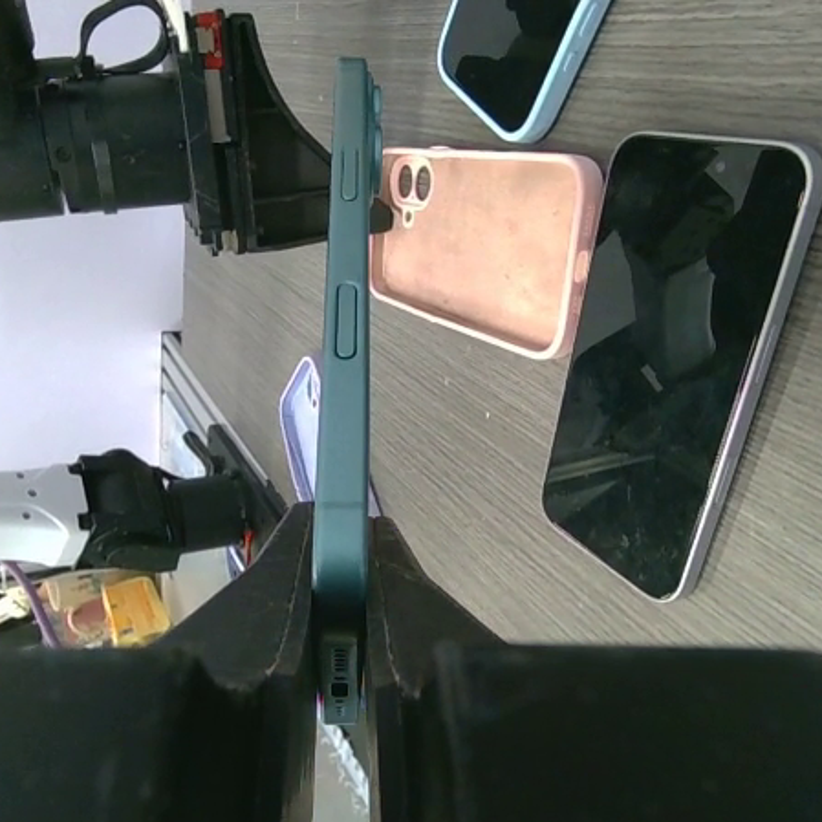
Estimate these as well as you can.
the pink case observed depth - 31 centimeters.
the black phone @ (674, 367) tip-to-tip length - 14 centimeters.
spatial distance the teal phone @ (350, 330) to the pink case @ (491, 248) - 21 centimeters.
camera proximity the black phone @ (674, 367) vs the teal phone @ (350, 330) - The teal phone.
